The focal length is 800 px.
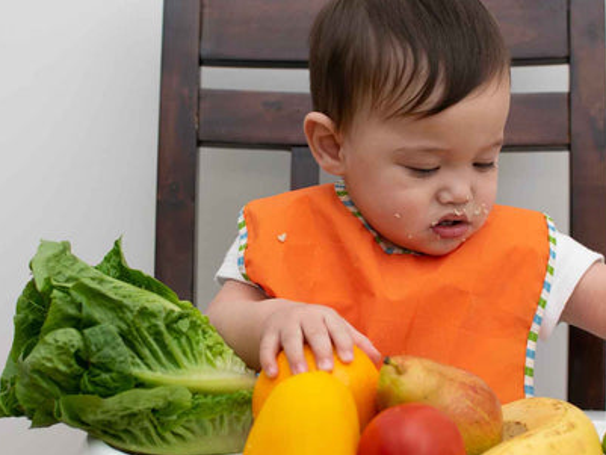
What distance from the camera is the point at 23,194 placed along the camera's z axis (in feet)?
3.84

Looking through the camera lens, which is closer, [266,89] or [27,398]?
[27,398]

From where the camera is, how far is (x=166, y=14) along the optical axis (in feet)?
3.42

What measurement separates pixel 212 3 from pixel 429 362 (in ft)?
2.07

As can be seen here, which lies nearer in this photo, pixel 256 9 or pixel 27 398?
pixel 27 398

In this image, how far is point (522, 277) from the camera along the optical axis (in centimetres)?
92

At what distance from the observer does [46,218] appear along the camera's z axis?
1173mm

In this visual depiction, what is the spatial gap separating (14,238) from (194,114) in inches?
13.8

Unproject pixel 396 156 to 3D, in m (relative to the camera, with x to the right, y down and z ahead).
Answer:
(0.10, -0.07, 0.83)

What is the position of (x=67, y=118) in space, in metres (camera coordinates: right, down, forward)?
(-0.35, -0.16, 1.17)

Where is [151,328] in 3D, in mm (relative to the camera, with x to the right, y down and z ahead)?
(-126, 85, 668)

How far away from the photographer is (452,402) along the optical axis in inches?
23.2

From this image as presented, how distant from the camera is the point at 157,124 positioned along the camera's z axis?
1.15 metres

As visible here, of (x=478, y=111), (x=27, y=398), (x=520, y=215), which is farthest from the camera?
(x=520, y=215)

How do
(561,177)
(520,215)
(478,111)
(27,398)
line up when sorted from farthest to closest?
(561,177), (520,215), (478,111), (27,398)

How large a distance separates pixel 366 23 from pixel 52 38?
55cm

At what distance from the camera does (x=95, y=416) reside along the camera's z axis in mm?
600

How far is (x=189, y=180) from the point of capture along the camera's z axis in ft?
3.40

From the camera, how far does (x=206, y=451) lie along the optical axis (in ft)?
2.18

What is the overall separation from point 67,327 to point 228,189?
561mm

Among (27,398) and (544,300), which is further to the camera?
(544,300)

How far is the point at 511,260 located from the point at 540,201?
0.91ft

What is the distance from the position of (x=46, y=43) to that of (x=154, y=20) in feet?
0.53
